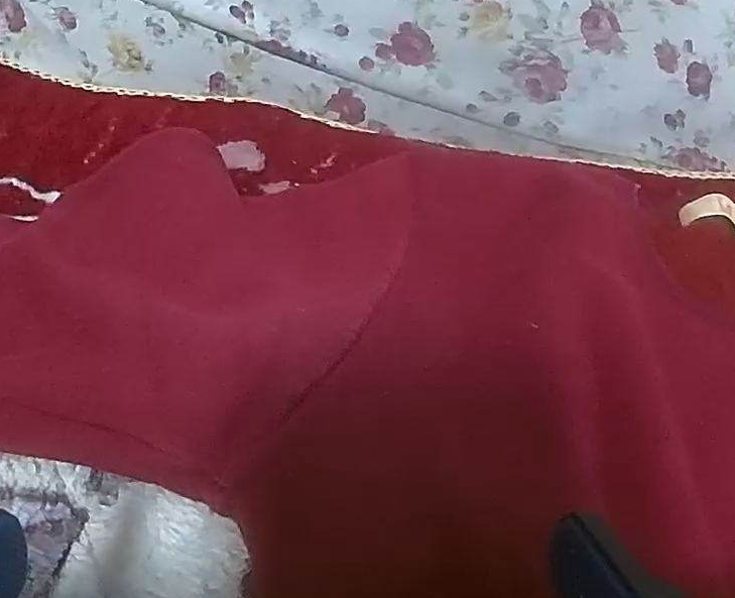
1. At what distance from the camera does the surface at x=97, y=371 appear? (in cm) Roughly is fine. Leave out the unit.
16
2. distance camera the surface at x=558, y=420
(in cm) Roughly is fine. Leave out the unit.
18
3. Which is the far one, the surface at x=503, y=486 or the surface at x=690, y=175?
surface at x=690, y=175
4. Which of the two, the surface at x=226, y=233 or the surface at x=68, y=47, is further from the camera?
surface at x=68, y=47
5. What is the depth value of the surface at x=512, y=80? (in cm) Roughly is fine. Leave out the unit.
34
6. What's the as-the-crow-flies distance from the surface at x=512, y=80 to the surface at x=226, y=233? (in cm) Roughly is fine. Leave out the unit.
21
